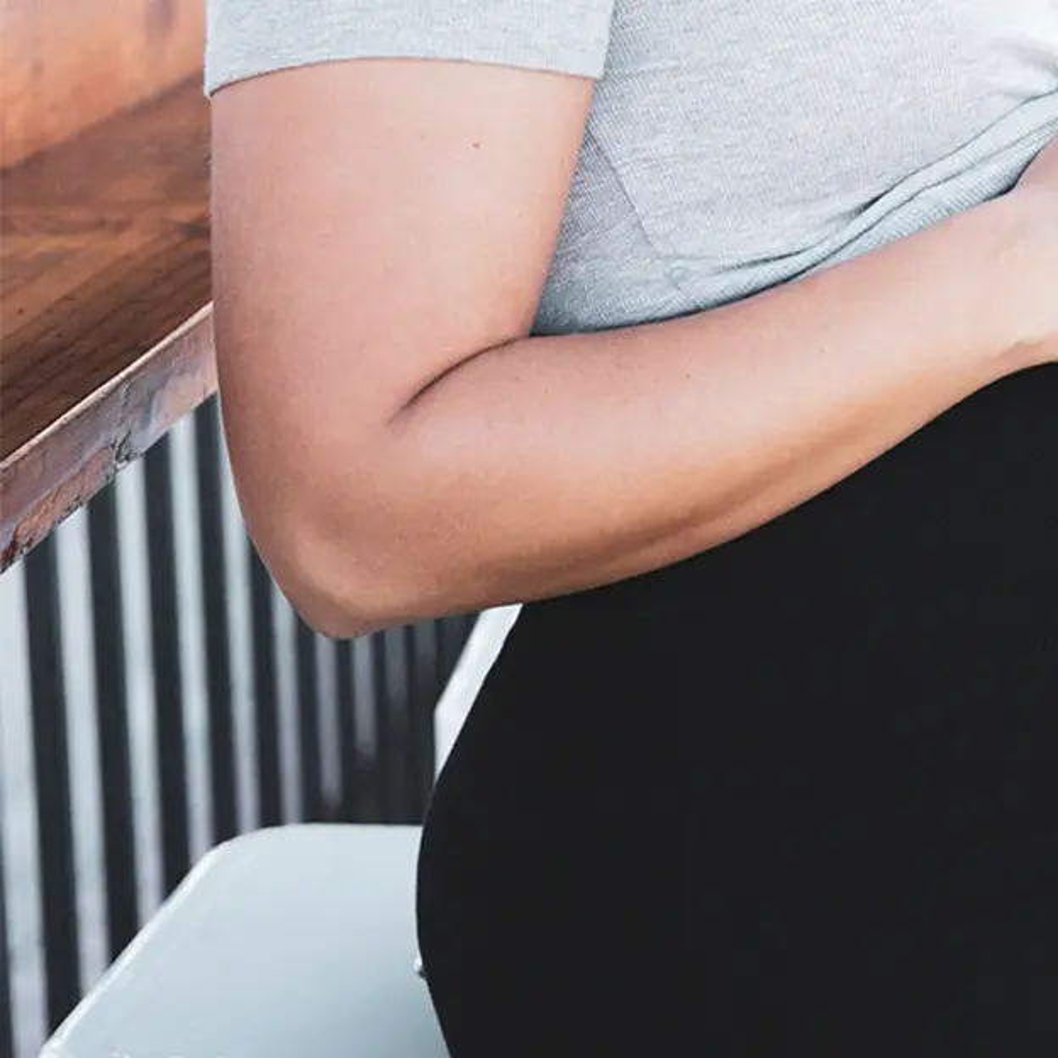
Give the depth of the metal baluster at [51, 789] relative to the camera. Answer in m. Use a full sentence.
Measured from the camera, the metal baluster at [51, 789] is 1.46 m away.
